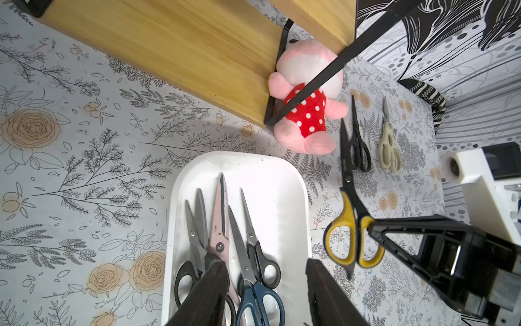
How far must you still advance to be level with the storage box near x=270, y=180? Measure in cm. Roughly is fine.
About 18 cm along the axis.
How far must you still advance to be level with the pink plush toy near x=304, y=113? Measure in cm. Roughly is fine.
About 22 cm along the axis.
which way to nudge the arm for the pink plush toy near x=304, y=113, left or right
I'd say right.
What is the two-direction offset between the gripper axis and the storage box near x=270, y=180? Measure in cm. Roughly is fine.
You'd move 1 cm to the right and 6 cm down.
